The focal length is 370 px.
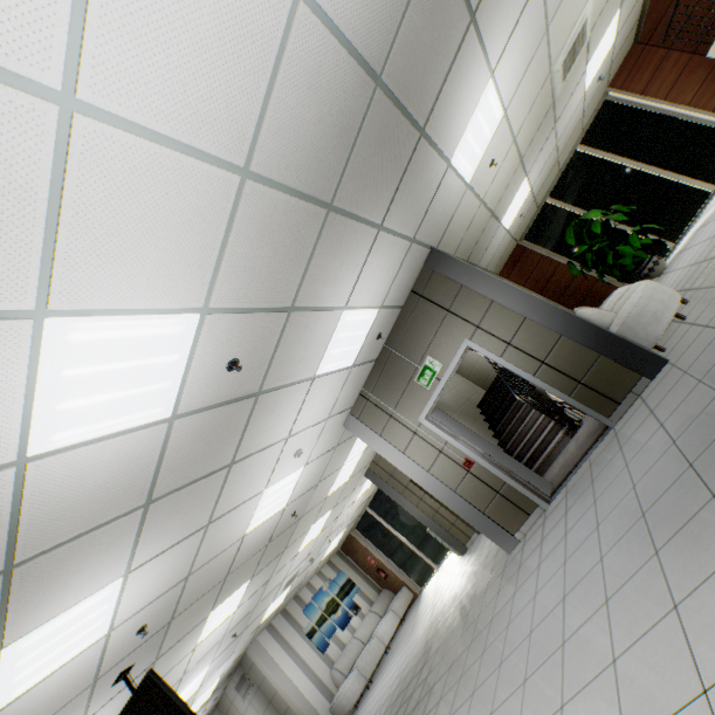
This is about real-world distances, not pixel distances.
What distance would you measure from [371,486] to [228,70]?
503 inches

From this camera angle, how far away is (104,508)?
3.02 m

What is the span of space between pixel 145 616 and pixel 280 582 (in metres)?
5.81

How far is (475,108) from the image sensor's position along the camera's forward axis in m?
4.45

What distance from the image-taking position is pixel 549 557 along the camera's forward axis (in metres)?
4.09

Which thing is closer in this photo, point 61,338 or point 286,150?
point 61,338

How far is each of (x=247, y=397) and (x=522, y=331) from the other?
3765 mm

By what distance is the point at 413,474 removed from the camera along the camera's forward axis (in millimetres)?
6276

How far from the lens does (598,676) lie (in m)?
2.20

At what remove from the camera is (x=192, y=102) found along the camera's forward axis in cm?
192

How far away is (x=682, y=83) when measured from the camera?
864 cm

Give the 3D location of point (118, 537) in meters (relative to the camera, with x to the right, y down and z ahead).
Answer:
(-2.16, 1.63, 3.37)

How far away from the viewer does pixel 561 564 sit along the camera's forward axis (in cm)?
369

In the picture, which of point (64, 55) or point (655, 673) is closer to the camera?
point (64, 55)

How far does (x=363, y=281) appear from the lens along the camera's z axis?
4494 mm

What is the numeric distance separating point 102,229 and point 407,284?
436 cm

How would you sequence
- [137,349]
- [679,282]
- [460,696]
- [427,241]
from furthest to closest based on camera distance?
[679,282]
[427,241]
[460,696]
[137,349]

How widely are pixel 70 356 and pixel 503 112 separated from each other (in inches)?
230

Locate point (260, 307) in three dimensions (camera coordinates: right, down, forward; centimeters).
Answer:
(-84, -44, 323)

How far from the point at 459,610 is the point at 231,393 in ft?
18.7

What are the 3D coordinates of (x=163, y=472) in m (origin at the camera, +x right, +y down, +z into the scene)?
(-1.76, 1.04, 3.38)

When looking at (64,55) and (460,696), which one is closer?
(64,55)

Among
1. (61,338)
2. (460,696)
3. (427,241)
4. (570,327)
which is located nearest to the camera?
(61,338)
